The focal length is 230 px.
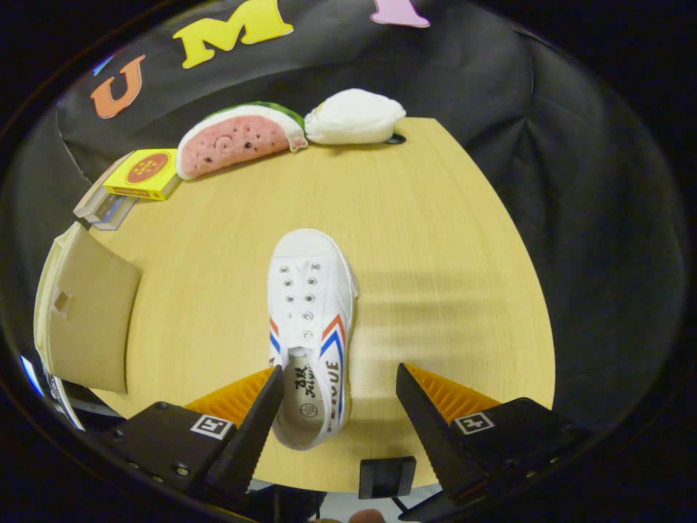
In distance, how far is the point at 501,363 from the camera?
18.9cm

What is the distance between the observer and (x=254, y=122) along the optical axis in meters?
0.355

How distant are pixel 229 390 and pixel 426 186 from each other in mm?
385

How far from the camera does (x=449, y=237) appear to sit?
0.290 meters

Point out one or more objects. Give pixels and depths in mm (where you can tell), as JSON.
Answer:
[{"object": "small black block", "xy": [386, 475]}, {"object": "white plush", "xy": [354, 117], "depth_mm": 340}, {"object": "beige storage box", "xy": [90, 312]}, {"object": "white canvas shoe", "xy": [310, 319]}, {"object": "wooden table", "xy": [440, 239], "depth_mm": 290}, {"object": "yellow box", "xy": [143, 172]}]

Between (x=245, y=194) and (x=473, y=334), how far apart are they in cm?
42.8

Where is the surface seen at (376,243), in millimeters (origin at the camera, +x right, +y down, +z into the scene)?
(35, -26, 295)

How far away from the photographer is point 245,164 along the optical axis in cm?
44.8

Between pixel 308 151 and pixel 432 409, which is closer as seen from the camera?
pixel 432 409

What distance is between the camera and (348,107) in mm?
336

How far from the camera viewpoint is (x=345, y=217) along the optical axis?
32.3 centimetres

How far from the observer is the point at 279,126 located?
0.376m

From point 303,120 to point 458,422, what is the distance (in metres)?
0.557

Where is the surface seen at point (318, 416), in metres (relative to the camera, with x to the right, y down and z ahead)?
(-0.022, 0.134, 0.137)

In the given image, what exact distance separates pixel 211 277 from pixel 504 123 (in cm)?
94.6

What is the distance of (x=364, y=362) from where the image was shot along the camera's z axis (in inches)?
8.48

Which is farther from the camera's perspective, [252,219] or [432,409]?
[252,219]

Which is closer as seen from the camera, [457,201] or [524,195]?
[457,201]
